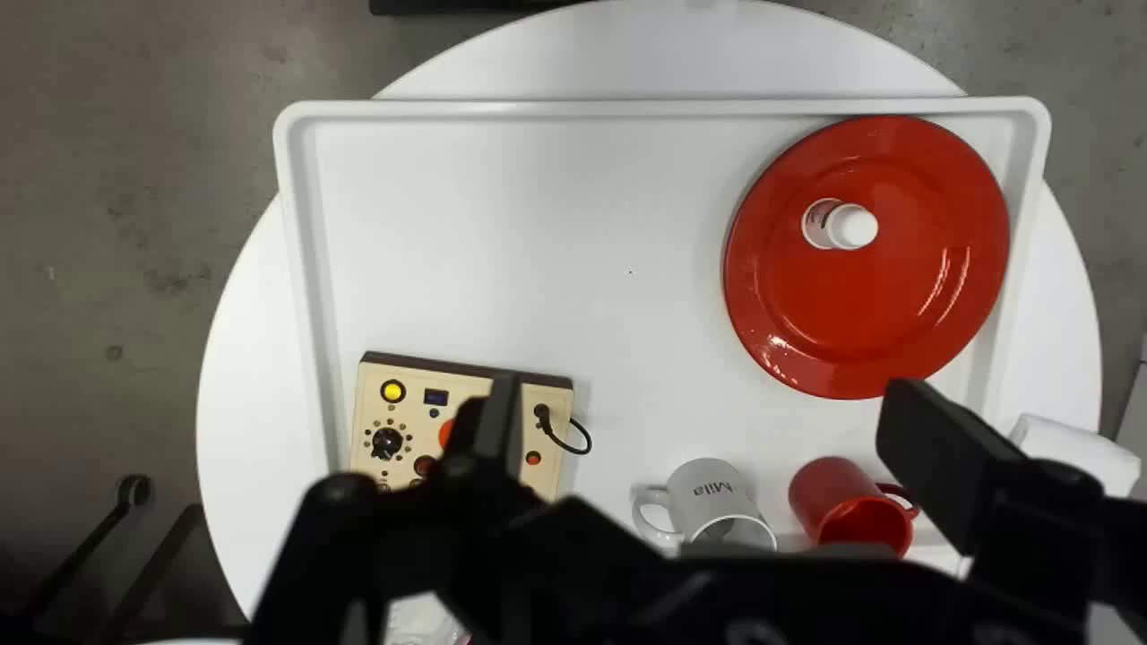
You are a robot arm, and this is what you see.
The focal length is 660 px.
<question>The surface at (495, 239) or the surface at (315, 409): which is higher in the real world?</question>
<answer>The surface at (315, 409)</answer>
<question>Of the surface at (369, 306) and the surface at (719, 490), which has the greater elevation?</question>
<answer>The surface at (719, 490)</answer>
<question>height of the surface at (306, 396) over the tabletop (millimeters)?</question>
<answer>20 mm</answer>
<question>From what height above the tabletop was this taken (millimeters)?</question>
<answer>590 mm</answer>
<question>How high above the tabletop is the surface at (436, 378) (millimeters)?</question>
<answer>16 mm</answer>
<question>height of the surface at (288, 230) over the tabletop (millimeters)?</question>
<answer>19 mm</answer>
